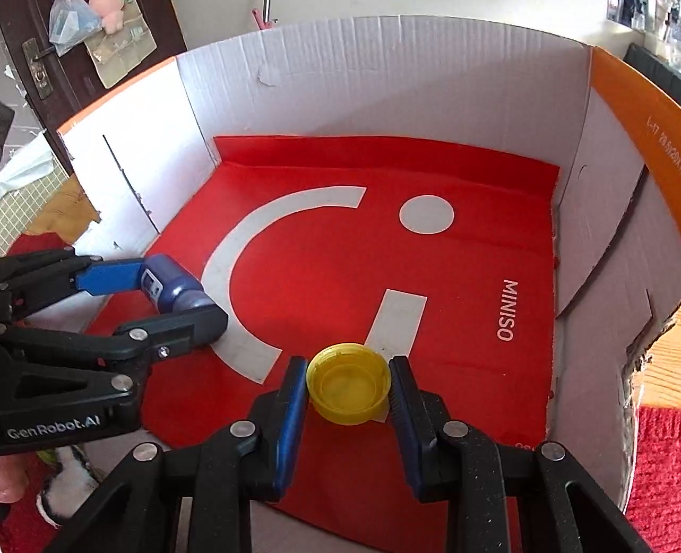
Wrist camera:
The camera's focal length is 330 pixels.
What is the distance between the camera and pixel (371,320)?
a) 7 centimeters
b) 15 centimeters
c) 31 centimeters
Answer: b
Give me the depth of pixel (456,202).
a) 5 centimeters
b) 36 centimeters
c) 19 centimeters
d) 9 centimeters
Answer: c
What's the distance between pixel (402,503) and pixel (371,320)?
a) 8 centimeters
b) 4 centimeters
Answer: a
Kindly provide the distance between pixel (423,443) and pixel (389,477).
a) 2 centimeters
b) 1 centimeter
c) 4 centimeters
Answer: c
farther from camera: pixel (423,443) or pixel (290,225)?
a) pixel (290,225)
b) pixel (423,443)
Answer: a
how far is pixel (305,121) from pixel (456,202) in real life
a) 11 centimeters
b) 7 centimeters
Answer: a
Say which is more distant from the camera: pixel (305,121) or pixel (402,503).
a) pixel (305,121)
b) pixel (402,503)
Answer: a
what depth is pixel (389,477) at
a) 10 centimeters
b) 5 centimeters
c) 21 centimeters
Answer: a
